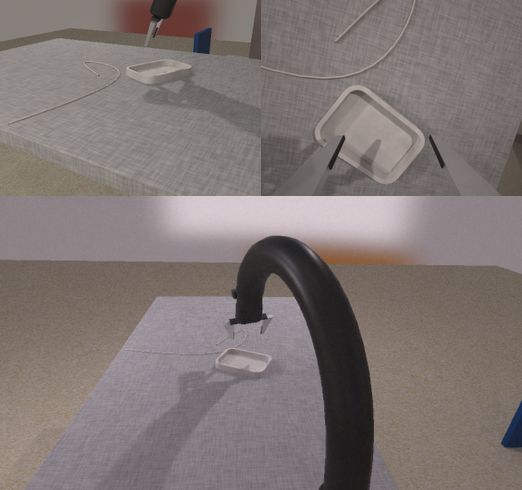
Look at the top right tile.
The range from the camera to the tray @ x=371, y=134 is 18.6 centimeters.
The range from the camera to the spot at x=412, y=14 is 17.6 centimeters.
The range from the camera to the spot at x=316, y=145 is 18.2 centimeters.
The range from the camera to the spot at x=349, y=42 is 17.1 centimeters.
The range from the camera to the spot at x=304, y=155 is 18.2 centimeters.
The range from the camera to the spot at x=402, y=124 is 19.0 centimeters.
